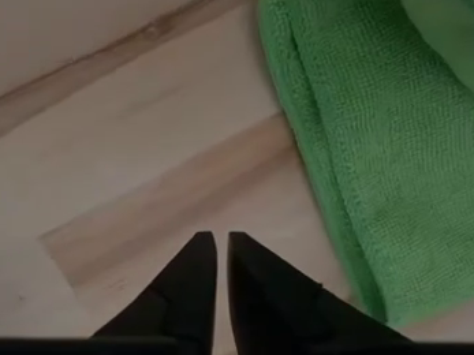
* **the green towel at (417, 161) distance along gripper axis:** 83 millimeters.
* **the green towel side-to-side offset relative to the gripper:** Right 88 millimeters.
